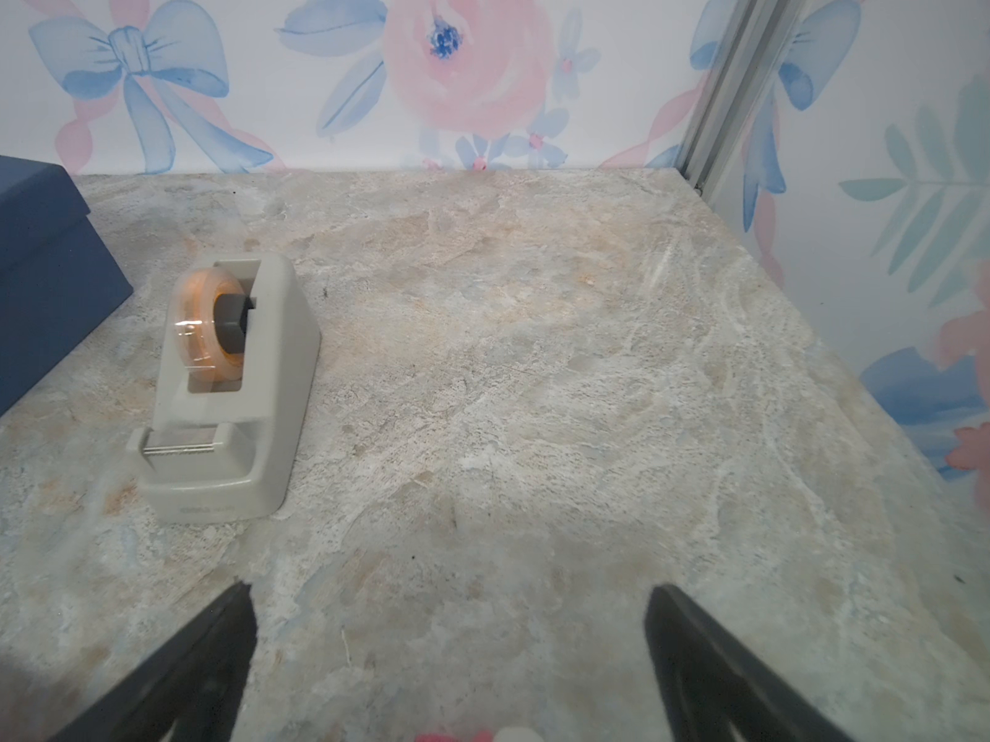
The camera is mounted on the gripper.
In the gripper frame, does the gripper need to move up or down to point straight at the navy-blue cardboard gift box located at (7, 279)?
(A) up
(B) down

(A) up

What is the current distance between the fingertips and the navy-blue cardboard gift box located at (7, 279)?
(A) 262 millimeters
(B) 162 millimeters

(A) 262 millimeters

